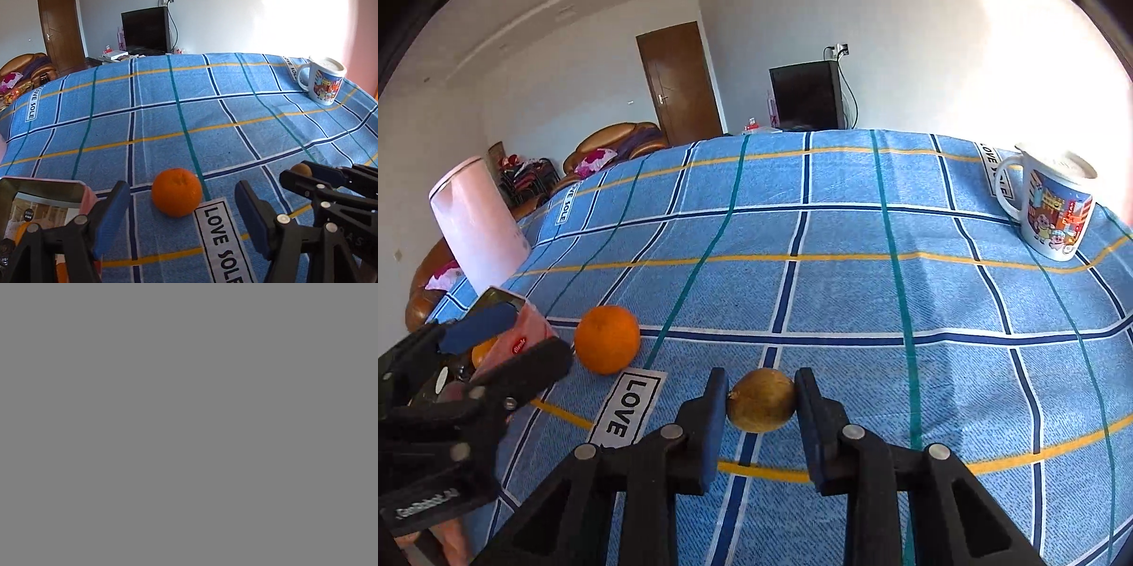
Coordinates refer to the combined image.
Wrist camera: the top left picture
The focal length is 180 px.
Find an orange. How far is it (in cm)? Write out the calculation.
Location: (177, 192)
Edge pixels: (151, 192), (201, 192)
Size in the image = 201 − 151 = 50 px
Real size ≈ 4.5 cm
Distance from the camera = focal length × real size ÷ size in the image = 180 × 4.5 ÷ 50 = 16.2 cm
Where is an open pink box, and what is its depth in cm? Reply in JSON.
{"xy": [88, 197], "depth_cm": 12.9}
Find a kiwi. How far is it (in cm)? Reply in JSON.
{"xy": [302, 169], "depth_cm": 14.4}
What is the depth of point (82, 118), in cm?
28.4
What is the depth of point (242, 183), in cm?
10.0
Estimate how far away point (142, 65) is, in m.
0.335
